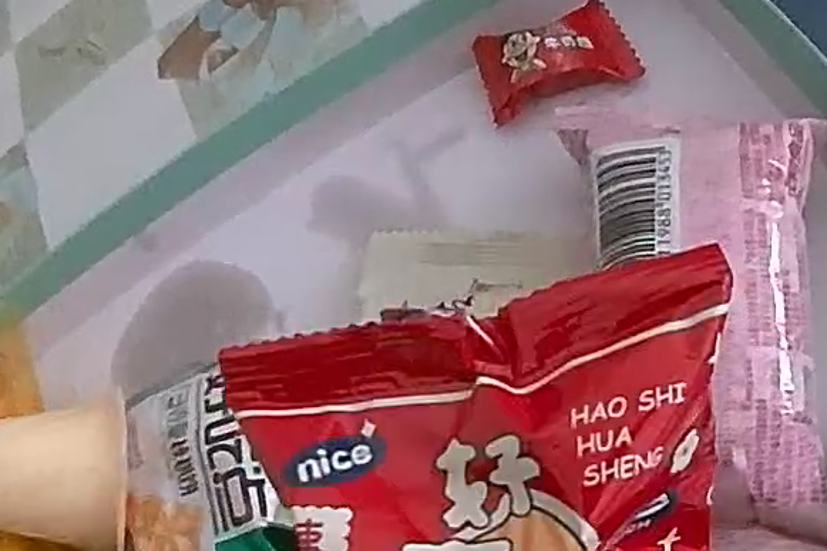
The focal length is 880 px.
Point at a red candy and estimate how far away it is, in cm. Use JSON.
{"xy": [557, 57], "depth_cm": 22.5}
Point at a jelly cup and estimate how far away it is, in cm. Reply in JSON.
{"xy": [49, 471], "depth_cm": 18.8}
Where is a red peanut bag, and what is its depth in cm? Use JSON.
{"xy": [500, 527], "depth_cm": 10.1}
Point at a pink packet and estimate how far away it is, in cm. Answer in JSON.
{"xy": [763, 274], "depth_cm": 16.8}
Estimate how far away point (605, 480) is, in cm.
10.3
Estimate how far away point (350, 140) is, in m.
0.247
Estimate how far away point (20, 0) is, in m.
0.325
